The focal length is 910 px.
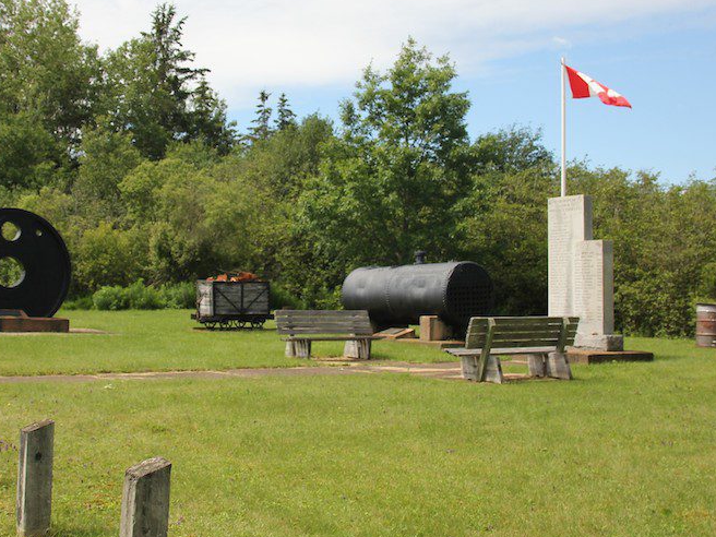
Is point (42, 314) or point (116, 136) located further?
point (116, 136)

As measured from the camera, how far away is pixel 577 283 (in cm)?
1827

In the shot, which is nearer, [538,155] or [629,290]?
[629,290]

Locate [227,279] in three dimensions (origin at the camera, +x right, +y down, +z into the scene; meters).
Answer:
(-3.71, 0.32, 25.96)

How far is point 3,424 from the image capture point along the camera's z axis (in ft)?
30.8

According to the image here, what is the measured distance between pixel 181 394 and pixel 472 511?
5960 millimetres

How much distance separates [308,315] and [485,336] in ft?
14.8

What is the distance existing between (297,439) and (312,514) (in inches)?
99.0

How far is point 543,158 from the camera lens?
5457 cm

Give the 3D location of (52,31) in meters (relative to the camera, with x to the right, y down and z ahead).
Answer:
(-20.21, -15.74, 60.69)

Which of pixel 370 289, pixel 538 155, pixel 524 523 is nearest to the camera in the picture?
pixel 524 523

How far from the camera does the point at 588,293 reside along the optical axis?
17966 millimetres

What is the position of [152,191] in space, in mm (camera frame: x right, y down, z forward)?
(-10139, -3800, 45093)

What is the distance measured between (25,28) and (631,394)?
57.8 m

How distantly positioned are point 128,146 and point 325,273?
2273 centimetres

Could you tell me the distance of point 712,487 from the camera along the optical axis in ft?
22.6

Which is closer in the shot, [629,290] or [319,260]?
[629,290]

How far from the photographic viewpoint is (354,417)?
32.4 ft

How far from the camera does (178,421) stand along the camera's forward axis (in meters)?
9.58

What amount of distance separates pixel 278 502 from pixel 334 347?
44.5ft

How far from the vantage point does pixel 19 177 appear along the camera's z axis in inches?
2130

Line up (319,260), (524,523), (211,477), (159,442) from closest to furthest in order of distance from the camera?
(524,523) < (211,477) < (159,442) < (319,260)

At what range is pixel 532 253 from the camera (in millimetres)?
30372
